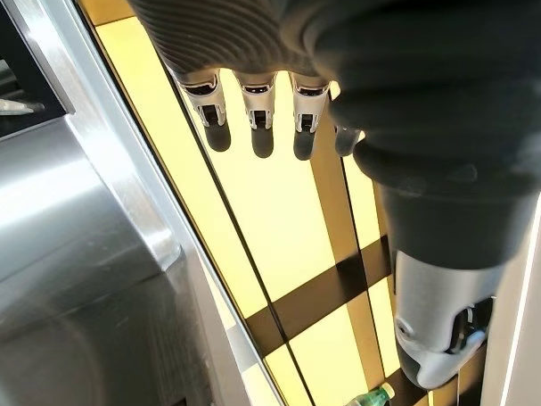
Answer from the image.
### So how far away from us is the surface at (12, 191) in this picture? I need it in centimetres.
Depth: 17.9 centimetres.

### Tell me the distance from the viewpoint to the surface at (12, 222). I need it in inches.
Depth: 7.3 inches.

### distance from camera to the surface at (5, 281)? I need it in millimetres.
197 millimetres.

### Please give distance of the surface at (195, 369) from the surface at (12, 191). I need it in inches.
They're about 6.3 inches apart.

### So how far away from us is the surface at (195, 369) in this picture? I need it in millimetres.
Estimated at 177 millimetres.

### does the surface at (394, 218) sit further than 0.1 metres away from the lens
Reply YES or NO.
NO.

